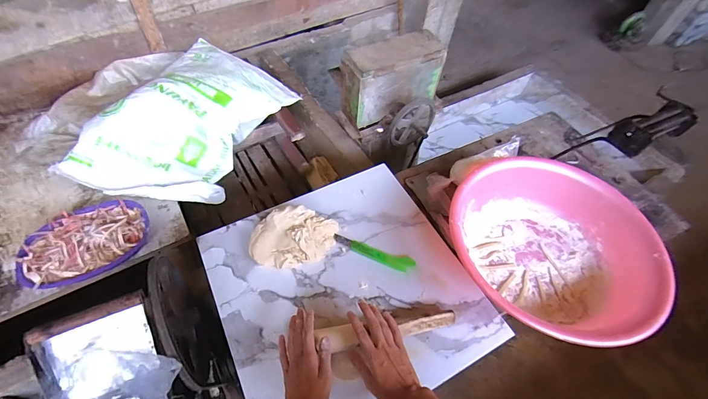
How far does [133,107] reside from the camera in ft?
3.355

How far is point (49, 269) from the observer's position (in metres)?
0.848

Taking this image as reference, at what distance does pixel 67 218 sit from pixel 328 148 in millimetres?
822

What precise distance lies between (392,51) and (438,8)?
99.7 cm

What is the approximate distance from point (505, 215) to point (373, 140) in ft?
1.904

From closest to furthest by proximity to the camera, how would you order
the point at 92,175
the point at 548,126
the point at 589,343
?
the point at 589,343 → the point at 92,175 → the point at 548,126

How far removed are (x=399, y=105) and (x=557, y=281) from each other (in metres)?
0.768

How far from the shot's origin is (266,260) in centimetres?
72.4

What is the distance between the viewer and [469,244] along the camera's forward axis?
0.788 m

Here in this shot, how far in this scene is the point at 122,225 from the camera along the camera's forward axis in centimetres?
91.7

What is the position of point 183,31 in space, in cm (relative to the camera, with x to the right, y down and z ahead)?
(-70.9, -69.9, 141.8)

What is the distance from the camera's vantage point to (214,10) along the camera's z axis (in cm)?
144.5

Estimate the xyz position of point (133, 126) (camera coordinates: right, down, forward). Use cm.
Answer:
(-65.9, -21.7, 101.8)

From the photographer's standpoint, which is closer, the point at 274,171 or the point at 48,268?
the point at 48,268

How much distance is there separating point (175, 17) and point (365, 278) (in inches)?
52.47

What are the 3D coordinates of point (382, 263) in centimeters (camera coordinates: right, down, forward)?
(6.2, 13.9, 73.8)

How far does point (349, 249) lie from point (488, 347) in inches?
13.30

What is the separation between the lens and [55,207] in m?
1.025

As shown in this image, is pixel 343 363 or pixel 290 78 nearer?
pixel 343 363

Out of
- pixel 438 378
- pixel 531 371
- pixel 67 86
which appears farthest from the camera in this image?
pixel 531 371

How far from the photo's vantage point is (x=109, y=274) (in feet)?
3.082

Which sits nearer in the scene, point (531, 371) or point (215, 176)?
point (215, 176)

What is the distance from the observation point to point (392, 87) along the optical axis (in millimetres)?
1189
